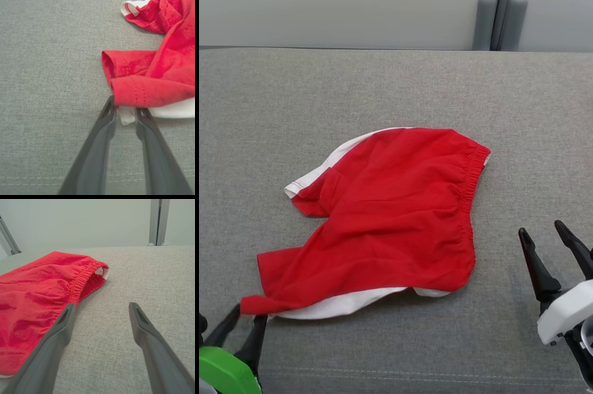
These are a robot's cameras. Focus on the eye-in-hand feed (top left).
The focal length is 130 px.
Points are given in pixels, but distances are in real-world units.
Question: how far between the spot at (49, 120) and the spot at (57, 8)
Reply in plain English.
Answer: The direct distance between the spot at (49, 120) and the spot at (57, 8) works out to 16.7 centimetres.

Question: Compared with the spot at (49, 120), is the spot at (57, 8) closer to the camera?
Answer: no

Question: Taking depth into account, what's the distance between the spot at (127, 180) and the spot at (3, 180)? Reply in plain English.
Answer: The Euclidean distance from the spot at (127, 180) to the spot at (3, 180) measures 11.8 centimetres.

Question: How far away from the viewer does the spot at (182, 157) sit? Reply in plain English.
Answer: The spot at (182, 157) sits 13.6 centimetres from the camera.

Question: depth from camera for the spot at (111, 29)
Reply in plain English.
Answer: The estimated depth of the spot at (111, 29) from the camera is 18.7 centimetres.

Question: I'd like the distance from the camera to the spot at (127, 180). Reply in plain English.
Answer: Looking through the camera, the spot at (127, 180) is about 13.5 centimetres away.

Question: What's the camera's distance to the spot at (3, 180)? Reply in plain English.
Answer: The camera sees the spot at (3, 180) at a depth of 13.5 centimetres.

